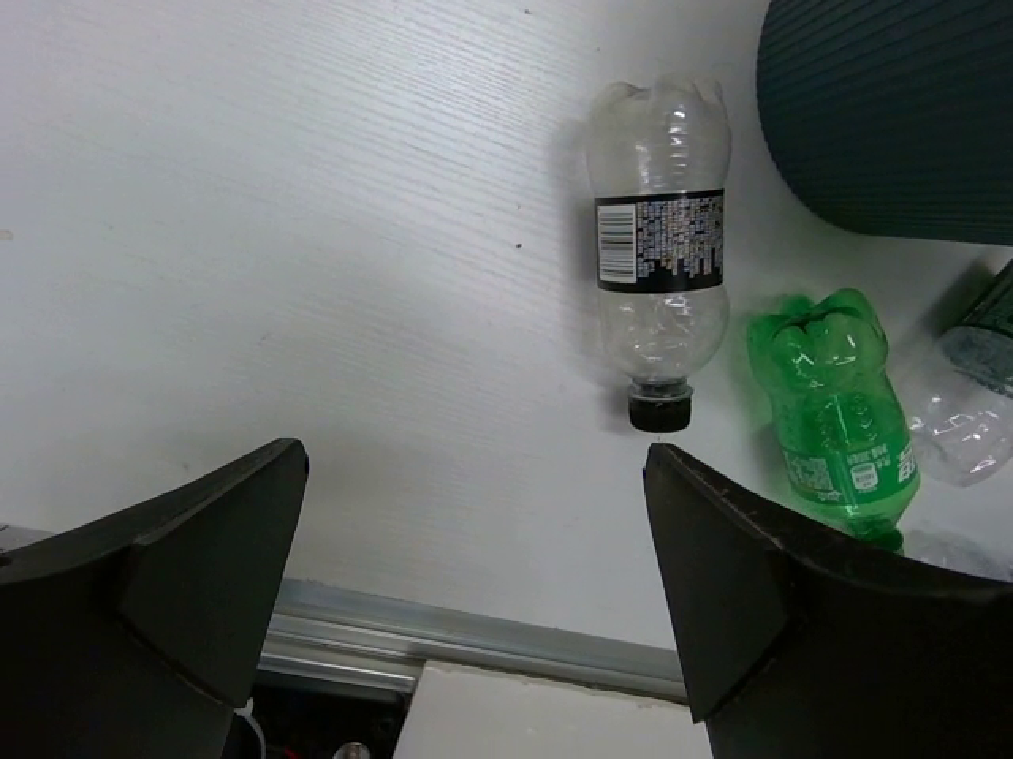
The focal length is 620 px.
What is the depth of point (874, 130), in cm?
24.0
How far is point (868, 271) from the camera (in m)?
0.339
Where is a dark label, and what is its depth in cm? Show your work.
Position in the image: (659, 241)
Endpoints: (599, 244), (722, 240)
Size in pixels = sqrt((722 - 599)^2 + (244 - 240)^2) = 123 px
Actual size: about 5.2 cm
Depth = focal length * actual size / size in pixels = 620 * 5.2 / 123 = 26.2 cm
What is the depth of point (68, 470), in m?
0.281
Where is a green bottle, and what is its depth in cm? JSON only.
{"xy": [817, 356], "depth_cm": 28.9}
